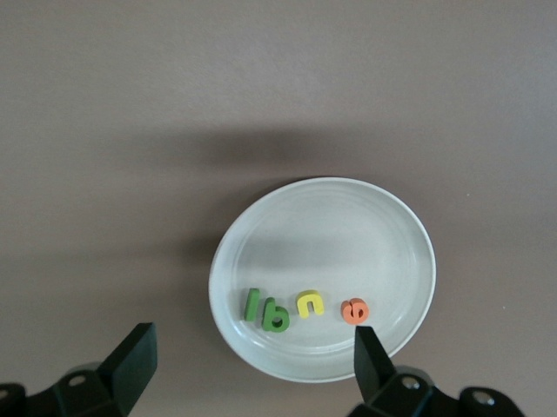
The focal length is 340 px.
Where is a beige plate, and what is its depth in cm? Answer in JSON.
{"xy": [348, 235], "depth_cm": 30.3}
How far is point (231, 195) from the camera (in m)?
0.291
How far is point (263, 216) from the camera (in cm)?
28.9
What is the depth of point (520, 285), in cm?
33.2
